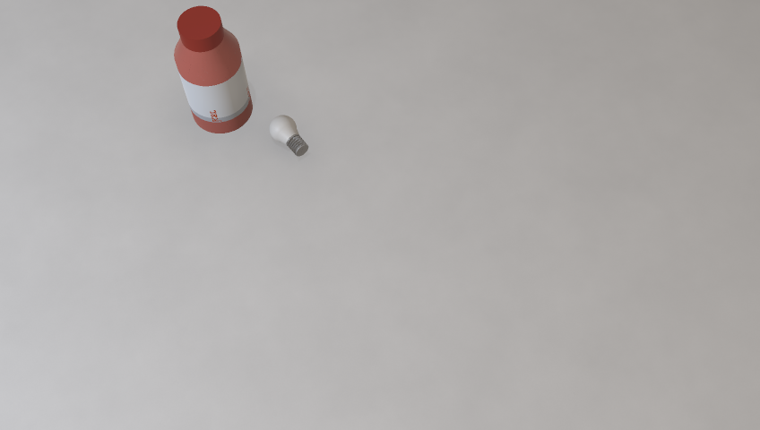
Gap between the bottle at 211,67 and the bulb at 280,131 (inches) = 0.9
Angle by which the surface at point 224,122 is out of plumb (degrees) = 1
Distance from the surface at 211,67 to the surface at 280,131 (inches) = 2.9
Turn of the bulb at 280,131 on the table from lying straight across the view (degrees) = 52
